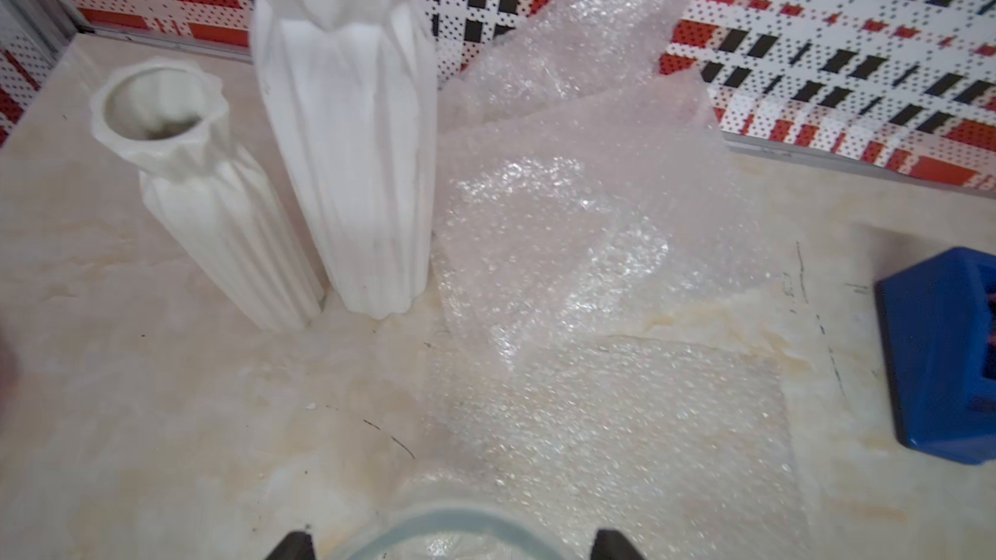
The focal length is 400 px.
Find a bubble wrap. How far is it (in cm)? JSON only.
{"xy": [599, 219], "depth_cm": 29.8}
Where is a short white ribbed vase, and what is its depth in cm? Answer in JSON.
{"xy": [159, 105], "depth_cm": 17.8}
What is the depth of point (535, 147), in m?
0.297
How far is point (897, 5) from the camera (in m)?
0.349
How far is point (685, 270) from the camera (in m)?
0.319
